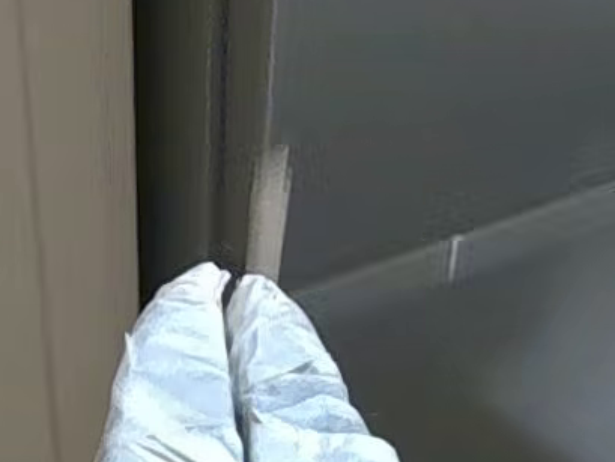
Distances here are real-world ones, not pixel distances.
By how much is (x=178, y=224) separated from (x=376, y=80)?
165 mm

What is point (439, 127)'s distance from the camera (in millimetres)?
626

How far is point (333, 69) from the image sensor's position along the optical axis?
558 mm

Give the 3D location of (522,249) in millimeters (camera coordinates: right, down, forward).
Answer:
(149, 16, 742)

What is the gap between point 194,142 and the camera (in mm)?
619

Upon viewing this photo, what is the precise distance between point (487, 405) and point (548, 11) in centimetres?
32.7

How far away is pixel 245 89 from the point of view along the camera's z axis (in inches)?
22.09

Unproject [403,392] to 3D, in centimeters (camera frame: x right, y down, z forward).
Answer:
(6.8, 12.1, 74.0)

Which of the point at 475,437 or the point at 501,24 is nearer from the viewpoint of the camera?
the point at 501,24

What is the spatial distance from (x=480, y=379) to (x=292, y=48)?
361 mm

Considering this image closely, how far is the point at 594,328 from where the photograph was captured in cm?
86.1

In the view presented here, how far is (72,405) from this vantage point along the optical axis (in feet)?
2.244

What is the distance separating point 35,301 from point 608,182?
0.425 meters

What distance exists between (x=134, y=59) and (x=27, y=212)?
0.389 feet

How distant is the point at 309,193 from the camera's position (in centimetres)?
59.2

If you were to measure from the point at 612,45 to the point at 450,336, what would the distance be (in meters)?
0.219

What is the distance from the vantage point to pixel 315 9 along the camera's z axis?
0.533 meters

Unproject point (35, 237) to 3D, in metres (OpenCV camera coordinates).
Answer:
(-0.171, 0.004, 0.602)

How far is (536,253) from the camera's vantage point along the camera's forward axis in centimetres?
75.4
